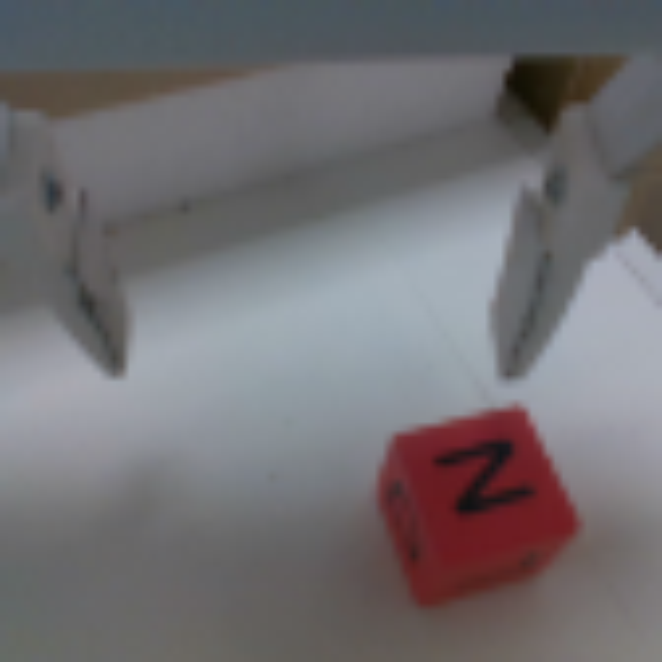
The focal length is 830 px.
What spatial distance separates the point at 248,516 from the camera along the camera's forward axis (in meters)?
0.222

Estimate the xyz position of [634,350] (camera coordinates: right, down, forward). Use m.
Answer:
(0.093, 0.006, 0.264)

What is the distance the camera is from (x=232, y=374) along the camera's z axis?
246 mm

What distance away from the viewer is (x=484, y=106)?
0.309 metres

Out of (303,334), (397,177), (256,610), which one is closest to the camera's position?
(256,610)

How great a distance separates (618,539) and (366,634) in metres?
0.074

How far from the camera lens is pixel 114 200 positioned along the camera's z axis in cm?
26.6

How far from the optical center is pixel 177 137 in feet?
0.840

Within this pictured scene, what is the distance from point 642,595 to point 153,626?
0.125 m

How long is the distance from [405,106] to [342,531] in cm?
15.1

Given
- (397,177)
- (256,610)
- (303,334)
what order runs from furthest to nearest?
(397,177) > (303,334) > (256,610)

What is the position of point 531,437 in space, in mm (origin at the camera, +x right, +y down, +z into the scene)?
(47, 26, 204)

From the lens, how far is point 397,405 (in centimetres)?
24.5

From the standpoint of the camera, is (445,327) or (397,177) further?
(397,177)

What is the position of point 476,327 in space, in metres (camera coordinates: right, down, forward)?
(0.044, -0.001, 0.264)

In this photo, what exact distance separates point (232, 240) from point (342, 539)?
0.109 metres

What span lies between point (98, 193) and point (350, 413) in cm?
10.5

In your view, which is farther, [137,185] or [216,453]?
[137,185]

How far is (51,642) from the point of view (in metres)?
0.201

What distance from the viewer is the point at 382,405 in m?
0.245

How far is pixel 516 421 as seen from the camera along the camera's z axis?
20.6cm

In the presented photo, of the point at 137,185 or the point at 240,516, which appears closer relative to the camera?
the point at 240,516
